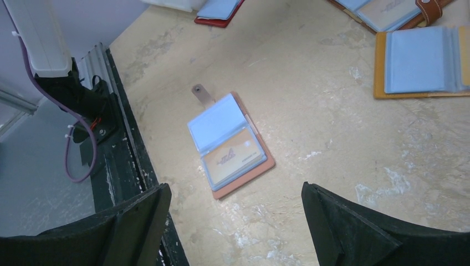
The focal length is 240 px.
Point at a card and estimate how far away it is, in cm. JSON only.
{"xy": [235, 155], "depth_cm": 36.6}
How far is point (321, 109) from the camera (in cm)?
34.5
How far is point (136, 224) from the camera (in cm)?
9.8
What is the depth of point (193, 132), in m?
0.418
